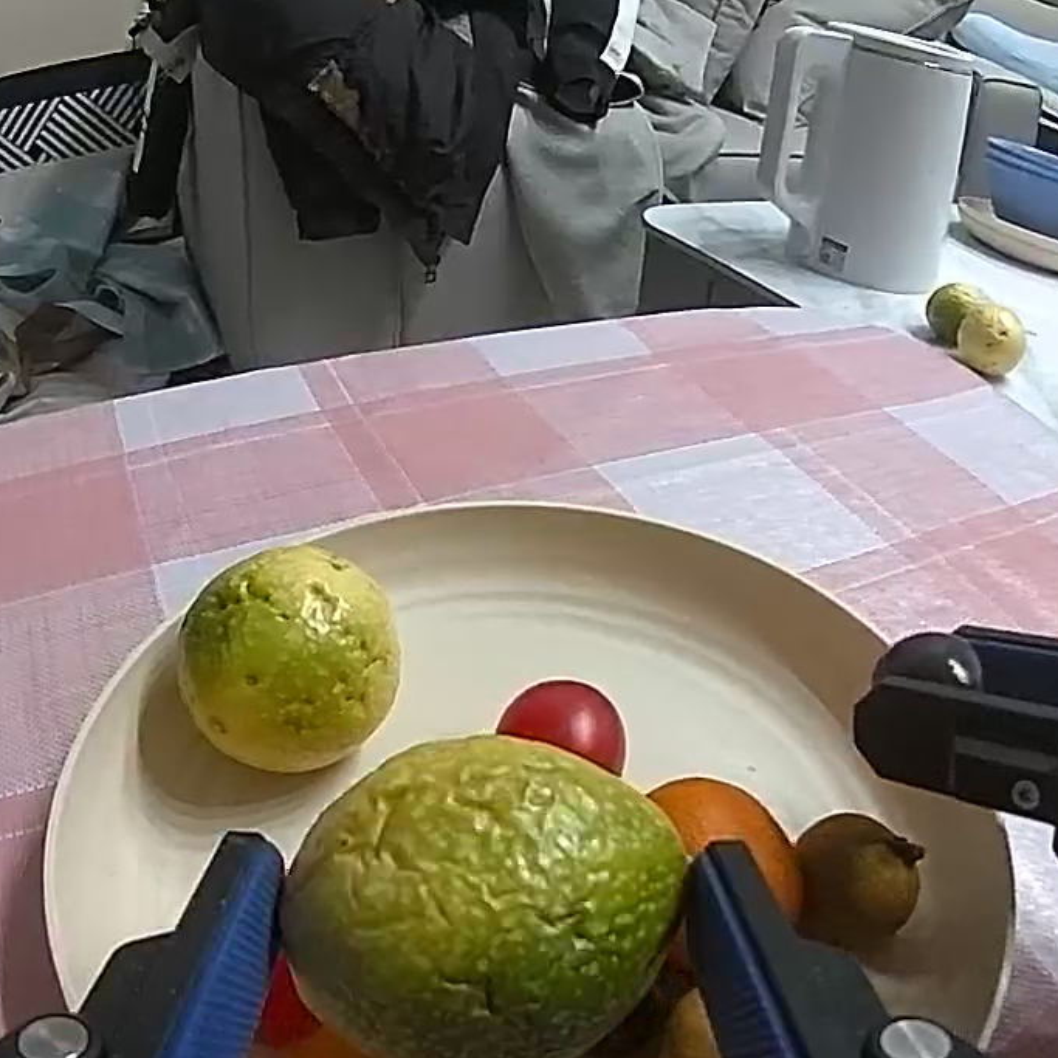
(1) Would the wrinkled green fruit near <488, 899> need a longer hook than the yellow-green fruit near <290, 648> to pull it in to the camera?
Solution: No.
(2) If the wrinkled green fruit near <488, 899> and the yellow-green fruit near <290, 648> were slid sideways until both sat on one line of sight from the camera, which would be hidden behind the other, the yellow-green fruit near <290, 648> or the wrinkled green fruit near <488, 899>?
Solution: The yellow-green fruit.
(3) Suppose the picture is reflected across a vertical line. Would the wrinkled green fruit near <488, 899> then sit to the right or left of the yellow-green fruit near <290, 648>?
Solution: Left.
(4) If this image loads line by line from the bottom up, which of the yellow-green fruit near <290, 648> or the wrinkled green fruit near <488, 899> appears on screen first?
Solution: The wrinkled green fruit.
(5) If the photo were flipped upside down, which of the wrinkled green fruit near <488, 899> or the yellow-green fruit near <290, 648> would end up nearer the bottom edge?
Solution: The yellow-green fruit.
